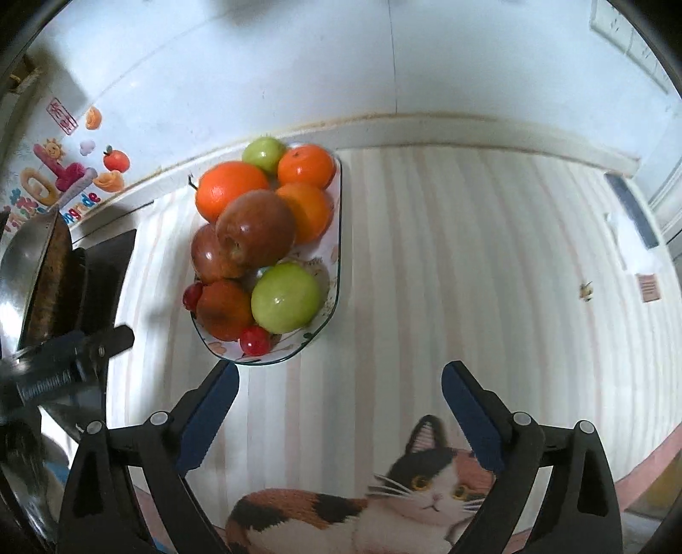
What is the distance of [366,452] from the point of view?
0.636 feet

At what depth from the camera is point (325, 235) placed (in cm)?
26.0

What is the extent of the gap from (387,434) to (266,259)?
17.6cm

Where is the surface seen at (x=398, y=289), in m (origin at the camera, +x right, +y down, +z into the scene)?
(0.056, 0.000, 0.244)

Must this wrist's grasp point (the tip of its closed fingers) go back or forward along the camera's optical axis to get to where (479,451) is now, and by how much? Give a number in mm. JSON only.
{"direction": "back", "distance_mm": 57}

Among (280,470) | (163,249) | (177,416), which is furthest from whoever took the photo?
(163,249)

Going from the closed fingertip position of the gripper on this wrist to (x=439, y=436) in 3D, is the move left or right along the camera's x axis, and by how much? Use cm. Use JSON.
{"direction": "right", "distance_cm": 8.4}

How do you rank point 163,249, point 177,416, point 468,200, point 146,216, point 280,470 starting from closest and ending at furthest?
point 177,416, point 280,470, point 468,200, point 163,249, point 146,216

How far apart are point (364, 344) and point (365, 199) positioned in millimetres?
162

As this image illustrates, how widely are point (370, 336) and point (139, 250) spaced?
1.250 feet

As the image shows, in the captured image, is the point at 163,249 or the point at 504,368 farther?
the point at 163,249

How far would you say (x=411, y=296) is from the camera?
0.784 ft

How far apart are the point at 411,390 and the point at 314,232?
0.166 metres

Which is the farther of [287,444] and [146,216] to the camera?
[146,216]

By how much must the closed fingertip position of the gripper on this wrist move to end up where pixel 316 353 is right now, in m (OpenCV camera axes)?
(-0.022, 0.022, 0.105)

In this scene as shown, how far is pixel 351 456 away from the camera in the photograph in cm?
19.5

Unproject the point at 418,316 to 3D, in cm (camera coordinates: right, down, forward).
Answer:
(7.2, 2.5, 23.1)

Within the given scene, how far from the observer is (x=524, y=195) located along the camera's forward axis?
0.259m

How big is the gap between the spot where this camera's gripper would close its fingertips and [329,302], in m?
0.097

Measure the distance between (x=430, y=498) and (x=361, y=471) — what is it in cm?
7.0

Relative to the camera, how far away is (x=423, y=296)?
0.237 metres

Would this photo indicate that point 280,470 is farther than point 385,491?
Yes

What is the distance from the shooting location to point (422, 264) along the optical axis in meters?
0.248

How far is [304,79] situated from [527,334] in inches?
14.29

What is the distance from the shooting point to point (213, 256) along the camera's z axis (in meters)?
0.218

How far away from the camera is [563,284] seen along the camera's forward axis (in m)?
0.212

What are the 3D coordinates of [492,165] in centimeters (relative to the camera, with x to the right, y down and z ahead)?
(20.5, -16.6, 28.2)
